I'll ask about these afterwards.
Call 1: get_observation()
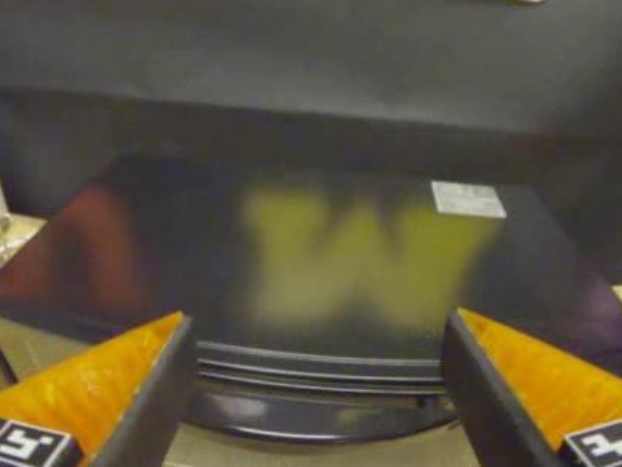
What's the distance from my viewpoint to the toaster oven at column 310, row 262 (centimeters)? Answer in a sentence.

I'd say 26.6 centimetres.

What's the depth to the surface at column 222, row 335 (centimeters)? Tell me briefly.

Approximately 21.0 centimetres.

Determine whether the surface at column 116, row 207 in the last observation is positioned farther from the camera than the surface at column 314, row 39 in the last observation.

no

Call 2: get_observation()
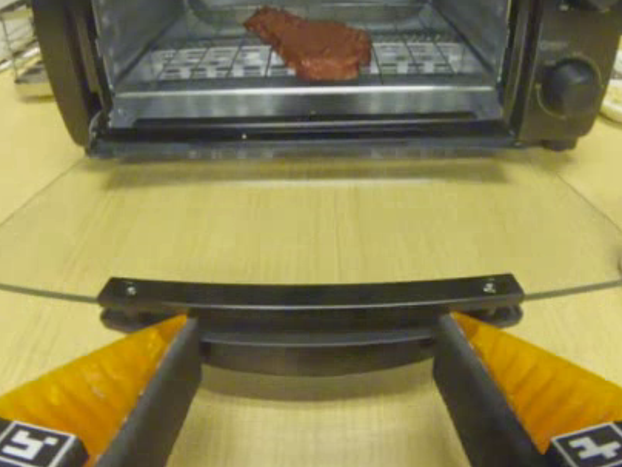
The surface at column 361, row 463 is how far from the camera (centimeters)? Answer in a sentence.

I'd say 15.5 centimetres.

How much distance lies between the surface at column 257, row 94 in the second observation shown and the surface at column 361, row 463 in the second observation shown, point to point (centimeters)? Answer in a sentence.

I get 25.6 centimetres.

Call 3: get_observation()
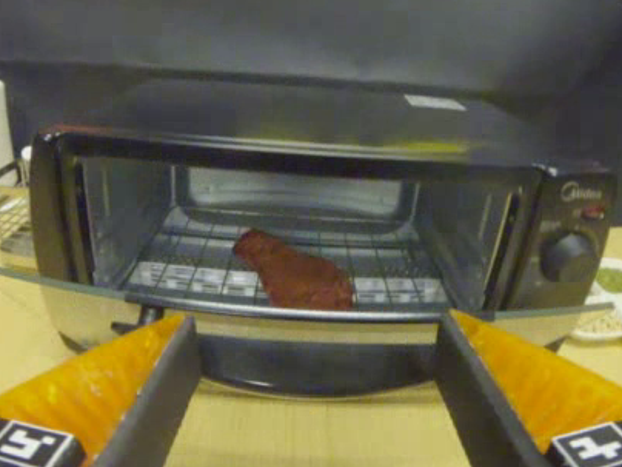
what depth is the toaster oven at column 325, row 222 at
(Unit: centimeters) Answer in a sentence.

It's about 51.1 centimetres away.

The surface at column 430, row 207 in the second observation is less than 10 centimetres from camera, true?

no

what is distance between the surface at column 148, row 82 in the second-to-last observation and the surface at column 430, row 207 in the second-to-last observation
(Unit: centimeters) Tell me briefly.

Straight line: 20.9 centimetres.

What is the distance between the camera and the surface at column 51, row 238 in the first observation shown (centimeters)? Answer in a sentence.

I'd say 25.6 centimetres.

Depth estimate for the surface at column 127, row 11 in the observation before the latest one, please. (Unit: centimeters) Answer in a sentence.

It's 29.7 centimetres away.

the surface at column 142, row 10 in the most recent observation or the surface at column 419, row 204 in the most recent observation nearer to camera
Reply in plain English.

Closer: the surface at column 419, row 204 in the most recent observation

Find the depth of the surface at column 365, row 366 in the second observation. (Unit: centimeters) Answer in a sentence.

I'd estimate 15.8 centimetres.

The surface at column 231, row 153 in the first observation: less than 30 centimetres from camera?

no

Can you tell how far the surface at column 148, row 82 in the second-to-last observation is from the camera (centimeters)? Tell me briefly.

Approximately 31.3 centimetres.

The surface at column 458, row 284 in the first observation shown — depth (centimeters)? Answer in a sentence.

The surface at column 458, row 284 in the first observation shown sits about 25.3 centimetres away.

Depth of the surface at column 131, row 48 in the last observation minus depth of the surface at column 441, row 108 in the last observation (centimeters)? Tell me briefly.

Roughly 20.9 centimetres farther from the camera.

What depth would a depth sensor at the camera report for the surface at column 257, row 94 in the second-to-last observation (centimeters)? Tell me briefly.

31.0 centimetres or so.

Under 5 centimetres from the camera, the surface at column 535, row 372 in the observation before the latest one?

no

